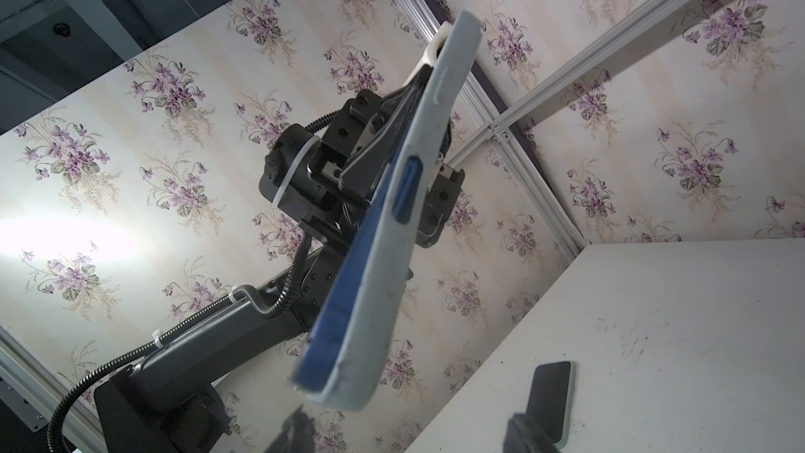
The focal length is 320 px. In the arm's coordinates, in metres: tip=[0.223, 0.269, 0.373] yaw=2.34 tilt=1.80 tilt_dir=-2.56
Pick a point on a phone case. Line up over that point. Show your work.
Phone case: at (388, 284)
Spot straight below the gripper: below the image
Offset right in the image ≈ 0.023 m
Offset up in the image ≈ -0.006 m (measured parallel to the ground, though from here the point appears above the landing spot)
Image right, in the arm's axes = (cos(yaw), sin(yaw)) = (cos(2.34), sin(2.34)) = (-0.696, 0.718)
Image up, in the arm's axes = (-sin(yaw), cos(yaw)) = (-0.718, -0.696)
Move = offset right × image right + offset up × image up = 0.023 × (-0.696, 0.718) + (-0.006) × (-0.718, -0.696) = (-0.012, 0.021) m
Goal = tip + move = (0.223, 0.269) + (-0.012, 0.021) = (0.211, 0.290) m
Distance to move = √((-0.012)² + 0.021²) = 0.024 m
Lined up before moving (within 0.02 m)? 0.024 ≥ 0.02, so no
